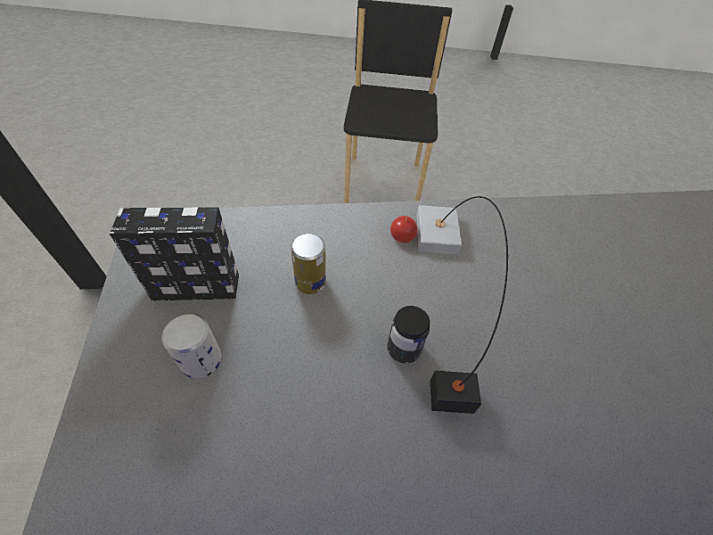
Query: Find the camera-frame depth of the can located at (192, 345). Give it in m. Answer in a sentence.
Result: That's 0.661 m.
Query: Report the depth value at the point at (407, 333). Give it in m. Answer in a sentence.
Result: It's about 0.695 m away.
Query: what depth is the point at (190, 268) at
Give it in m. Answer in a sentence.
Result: I'd estimate 0.760 m.
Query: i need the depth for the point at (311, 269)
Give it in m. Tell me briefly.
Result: Estimated at 0.792 m.
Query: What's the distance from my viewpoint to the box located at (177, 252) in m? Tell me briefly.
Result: Close to 0.722 m.
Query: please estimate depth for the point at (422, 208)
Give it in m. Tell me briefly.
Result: Around 0.985 m.
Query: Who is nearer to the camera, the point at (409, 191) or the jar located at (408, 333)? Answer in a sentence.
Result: I'd say the jar located at (408, 333).
